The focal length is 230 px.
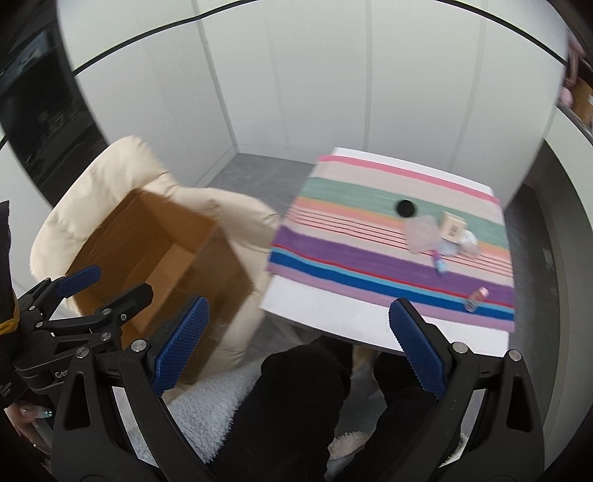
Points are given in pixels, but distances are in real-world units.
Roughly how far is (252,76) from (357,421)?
5.381 ft

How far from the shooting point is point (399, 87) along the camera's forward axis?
76.8cm

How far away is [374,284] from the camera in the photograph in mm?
422

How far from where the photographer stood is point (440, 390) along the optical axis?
0.06m

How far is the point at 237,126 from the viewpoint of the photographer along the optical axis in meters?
1.35

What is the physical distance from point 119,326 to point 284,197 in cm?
114.7

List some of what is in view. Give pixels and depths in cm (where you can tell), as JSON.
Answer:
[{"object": "striped cloth", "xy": [371, 260], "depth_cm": 45.4}, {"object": "dark glass panel", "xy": [33, 111]}, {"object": "small pink bottle", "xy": [476, 297], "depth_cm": 34.9}, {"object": "clear bag", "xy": [421, 234]}, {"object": "little tube", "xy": [439, 263], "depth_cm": 41.3}, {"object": "white table", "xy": [334, 315], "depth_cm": 39.8}]

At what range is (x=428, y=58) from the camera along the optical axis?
59.5cm

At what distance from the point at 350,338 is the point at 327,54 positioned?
106.5 cm

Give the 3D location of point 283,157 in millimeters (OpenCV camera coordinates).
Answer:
(-88, -496, 1418)

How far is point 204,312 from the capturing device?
0.10m

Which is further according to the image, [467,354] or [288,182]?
[288,182]

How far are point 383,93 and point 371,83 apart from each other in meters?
0.07

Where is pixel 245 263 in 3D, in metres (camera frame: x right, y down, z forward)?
(-0.125, 0.069, 0.535)

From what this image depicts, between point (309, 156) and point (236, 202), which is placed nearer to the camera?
point (236, 202)

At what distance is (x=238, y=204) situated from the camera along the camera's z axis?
496 mm

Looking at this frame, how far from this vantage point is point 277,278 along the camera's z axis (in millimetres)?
456

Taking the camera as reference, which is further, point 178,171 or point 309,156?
point 309,156
